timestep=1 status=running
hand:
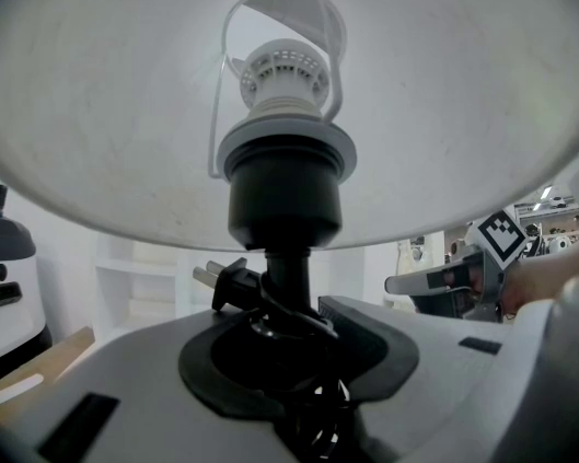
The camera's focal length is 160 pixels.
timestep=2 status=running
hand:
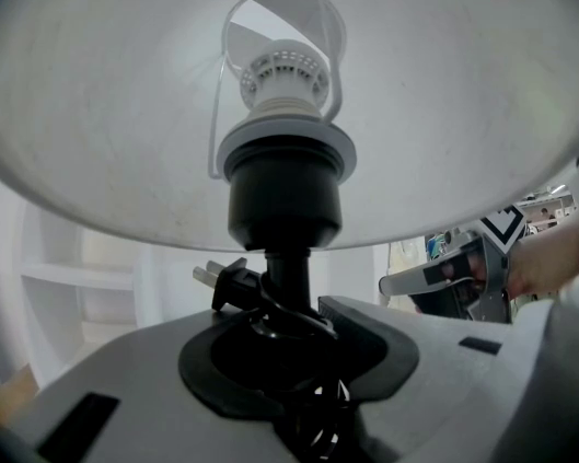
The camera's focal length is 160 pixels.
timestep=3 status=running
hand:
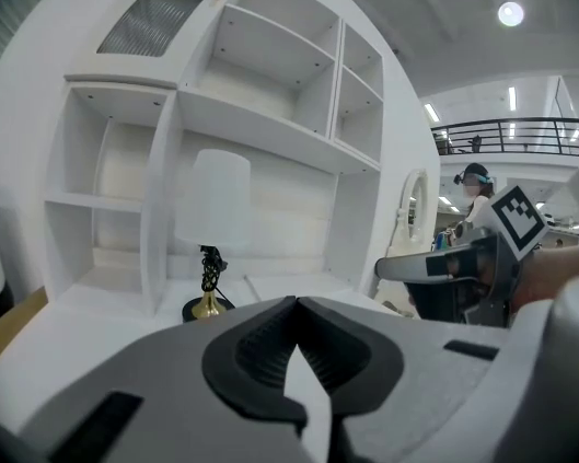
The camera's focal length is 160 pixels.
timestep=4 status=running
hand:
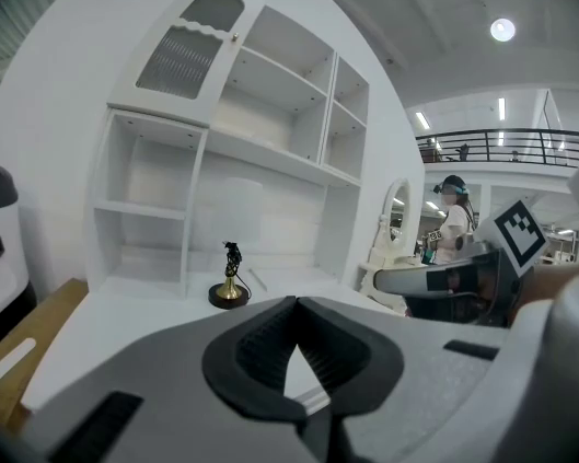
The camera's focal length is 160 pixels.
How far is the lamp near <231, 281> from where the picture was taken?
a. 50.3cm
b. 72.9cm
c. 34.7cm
a. 50.3cm
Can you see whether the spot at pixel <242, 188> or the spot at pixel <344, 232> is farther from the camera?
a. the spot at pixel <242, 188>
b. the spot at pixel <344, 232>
b. the spot at pixel <344, 232>
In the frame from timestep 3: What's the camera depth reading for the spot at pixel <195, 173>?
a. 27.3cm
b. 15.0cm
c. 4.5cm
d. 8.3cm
a. 27.3cm
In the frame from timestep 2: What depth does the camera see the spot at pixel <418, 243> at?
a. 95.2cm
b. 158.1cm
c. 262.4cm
b. 158.1cm
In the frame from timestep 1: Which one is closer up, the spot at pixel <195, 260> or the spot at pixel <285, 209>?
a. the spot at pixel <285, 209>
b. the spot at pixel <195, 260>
a. the spot at pixel <285, 209>
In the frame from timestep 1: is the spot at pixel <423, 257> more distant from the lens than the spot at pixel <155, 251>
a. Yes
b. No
a. Yes
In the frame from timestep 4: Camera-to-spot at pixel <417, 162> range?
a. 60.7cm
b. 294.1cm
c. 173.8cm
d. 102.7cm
c. 173.8cm
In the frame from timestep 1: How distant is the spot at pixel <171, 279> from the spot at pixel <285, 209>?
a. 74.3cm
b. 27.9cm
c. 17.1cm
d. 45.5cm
a. 74.3cm
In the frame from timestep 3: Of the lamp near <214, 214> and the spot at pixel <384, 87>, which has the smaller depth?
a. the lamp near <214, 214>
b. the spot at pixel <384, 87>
a. the lamp near <214, 214>
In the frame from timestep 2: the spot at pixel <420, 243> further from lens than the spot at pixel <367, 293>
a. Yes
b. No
a. Yes
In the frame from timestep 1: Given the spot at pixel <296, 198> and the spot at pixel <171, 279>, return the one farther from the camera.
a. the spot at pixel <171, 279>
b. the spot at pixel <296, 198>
a. the spot at pixel <171, 279>
